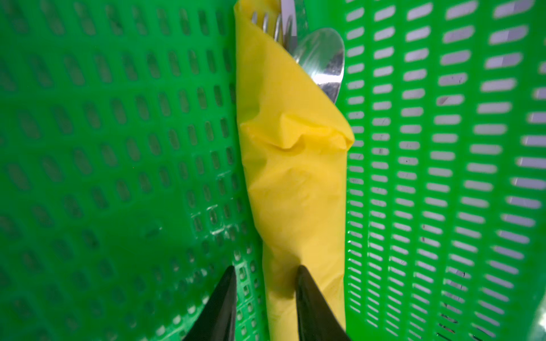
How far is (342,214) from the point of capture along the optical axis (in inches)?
4.38

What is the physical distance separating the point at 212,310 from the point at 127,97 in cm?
7.5

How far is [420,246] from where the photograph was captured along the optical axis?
0.136 metres

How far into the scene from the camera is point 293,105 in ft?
0.268

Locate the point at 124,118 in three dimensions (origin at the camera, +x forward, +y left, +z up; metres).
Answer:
(0.067, 0.050, 0.016)

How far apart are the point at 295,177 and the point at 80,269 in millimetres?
88

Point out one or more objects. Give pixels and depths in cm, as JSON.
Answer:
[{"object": "spoon bowl", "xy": [323, 59], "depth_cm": 10.6}, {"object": "paper napkin", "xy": [295, 177], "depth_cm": 8.9}]

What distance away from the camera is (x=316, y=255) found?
0.327ft

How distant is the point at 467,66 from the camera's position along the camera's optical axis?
9.3 centimetres

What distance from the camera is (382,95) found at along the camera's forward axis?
0.401 feet

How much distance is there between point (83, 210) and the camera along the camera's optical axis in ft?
0.216

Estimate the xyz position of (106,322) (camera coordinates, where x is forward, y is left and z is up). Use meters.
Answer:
(0.076, 0.064, -0.058)

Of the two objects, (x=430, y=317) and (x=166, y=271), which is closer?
(x=166, y=271)

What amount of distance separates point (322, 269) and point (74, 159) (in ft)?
0.372

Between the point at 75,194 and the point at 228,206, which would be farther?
the point at 228,206

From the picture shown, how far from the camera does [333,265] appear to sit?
0.357ft

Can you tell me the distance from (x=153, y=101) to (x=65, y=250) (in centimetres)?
5.6

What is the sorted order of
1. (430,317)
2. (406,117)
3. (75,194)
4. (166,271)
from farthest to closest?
(430,317) > (406,117) > (166,271) > (75,194)
